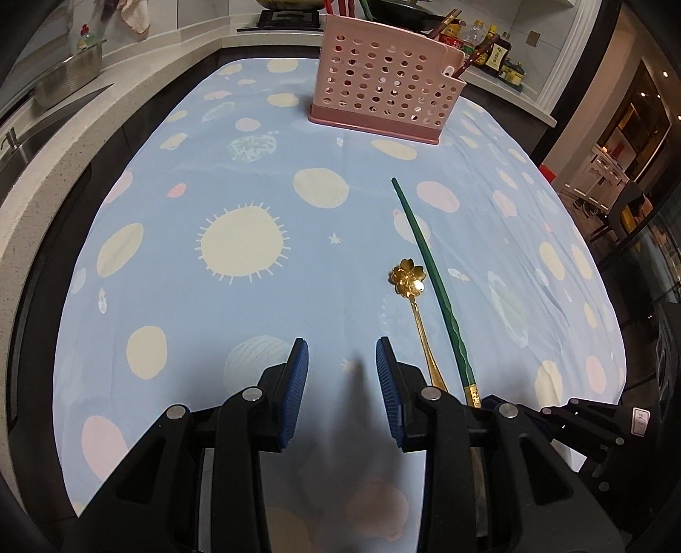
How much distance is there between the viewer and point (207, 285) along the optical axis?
157 mm

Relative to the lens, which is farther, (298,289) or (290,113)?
(290,113)

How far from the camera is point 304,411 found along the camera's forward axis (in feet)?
0.43

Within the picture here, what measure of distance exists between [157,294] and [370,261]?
0.15 metres

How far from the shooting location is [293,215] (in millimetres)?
199

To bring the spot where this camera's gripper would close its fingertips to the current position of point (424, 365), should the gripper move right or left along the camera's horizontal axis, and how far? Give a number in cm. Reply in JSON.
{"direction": "right", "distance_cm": 5.4}

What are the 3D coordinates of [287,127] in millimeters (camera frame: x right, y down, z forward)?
(-62, -172, 265)

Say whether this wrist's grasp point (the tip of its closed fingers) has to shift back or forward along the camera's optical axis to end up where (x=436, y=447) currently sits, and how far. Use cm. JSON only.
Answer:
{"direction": "back", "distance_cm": 7.5}

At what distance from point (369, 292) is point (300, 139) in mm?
190

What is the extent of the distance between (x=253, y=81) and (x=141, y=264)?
0.38m

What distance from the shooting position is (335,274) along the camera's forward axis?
0.18 m

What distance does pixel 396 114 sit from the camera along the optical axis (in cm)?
27.7

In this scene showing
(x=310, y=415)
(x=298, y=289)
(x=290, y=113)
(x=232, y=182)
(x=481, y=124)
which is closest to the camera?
(x=310, y=415)

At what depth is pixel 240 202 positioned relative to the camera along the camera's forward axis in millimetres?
196

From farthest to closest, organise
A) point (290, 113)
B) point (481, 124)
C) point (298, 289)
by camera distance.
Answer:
1. point (481, 124)
2. point (290, 113)
3. point (298, 289)

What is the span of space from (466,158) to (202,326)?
1.209 ft

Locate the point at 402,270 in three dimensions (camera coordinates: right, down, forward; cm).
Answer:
(4.4, -0.4, 18.2)

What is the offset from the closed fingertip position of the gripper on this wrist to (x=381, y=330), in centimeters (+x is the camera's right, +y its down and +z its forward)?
(2.6, 0.0, 3.4)

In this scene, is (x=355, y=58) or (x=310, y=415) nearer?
(x=310, y=415)

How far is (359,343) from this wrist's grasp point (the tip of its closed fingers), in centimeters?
3.0

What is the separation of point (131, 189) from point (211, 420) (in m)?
0.23

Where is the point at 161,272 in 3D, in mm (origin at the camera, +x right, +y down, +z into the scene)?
(-126, -2, 153)

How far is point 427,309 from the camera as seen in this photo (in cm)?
17.9

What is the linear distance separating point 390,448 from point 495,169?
0.38 m

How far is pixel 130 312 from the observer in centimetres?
13.4

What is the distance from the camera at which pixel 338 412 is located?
0.13 metres

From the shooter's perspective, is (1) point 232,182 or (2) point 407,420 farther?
(1) point 232,182
